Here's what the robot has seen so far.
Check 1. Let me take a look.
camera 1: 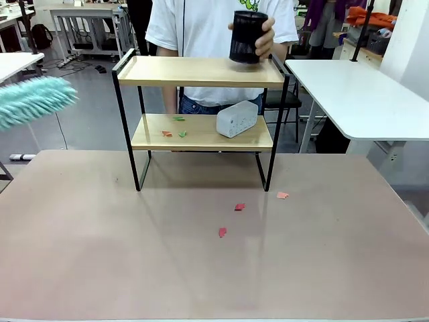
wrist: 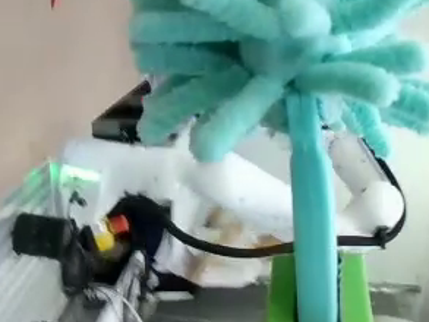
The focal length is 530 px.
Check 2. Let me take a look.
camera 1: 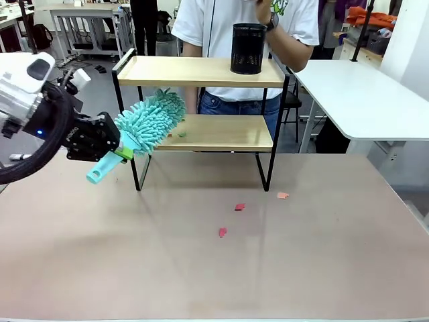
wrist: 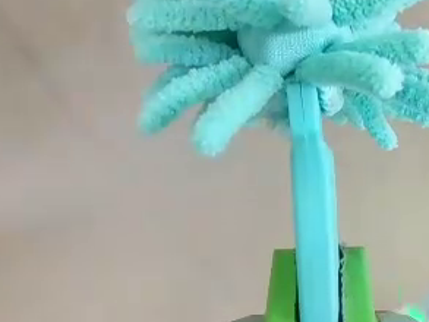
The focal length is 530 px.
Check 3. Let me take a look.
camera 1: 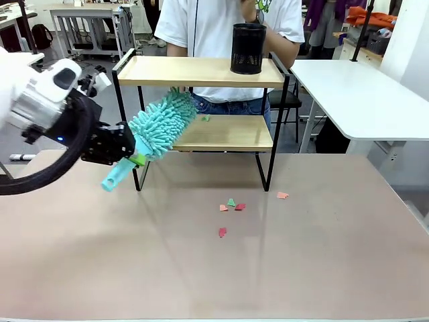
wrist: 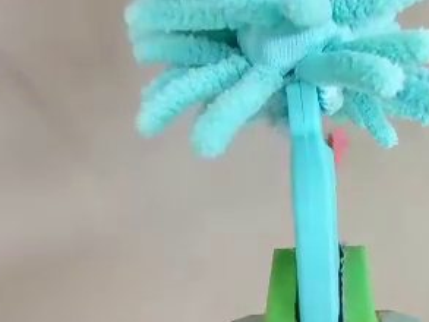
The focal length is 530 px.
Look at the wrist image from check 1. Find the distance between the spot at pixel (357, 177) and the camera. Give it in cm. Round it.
112
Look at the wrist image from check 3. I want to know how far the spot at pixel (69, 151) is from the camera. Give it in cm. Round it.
33
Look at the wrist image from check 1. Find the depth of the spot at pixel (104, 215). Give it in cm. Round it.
124
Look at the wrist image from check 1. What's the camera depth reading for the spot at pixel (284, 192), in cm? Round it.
105
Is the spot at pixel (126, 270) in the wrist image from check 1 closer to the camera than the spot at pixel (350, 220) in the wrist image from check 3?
no
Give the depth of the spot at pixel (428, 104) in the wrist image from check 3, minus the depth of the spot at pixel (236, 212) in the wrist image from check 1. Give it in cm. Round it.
-92
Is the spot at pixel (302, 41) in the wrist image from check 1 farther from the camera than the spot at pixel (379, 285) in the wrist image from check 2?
no
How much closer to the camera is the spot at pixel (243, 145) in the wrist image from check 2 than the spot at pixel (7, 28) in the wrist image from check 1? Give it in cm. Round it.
12
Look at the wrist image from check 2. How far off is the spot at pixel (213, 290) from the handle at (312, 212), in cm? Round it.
30
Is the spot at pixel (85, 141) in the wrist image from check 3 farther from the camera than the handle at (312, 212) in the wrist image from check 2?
yes
